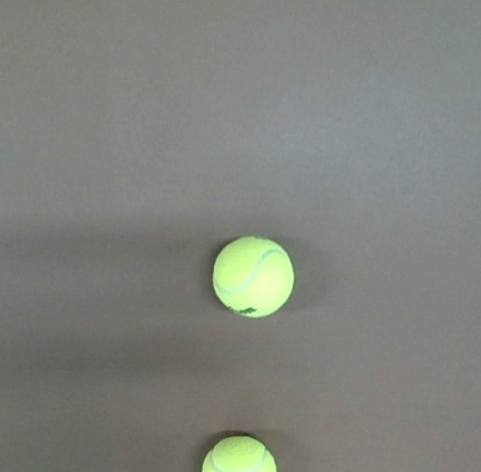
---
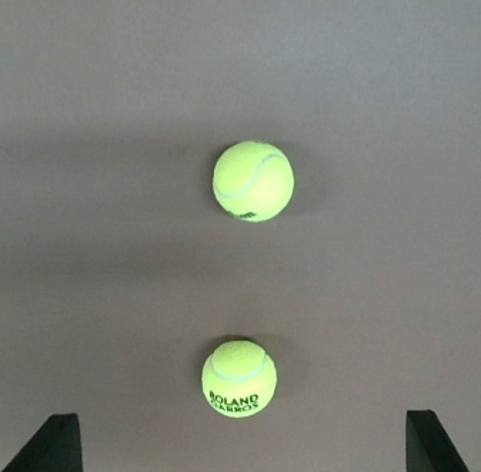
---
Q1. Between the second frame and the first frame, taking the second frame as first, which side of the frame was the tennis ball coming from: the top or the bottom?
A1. the top

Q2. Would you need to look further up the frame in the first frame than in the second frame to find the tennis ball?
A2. no

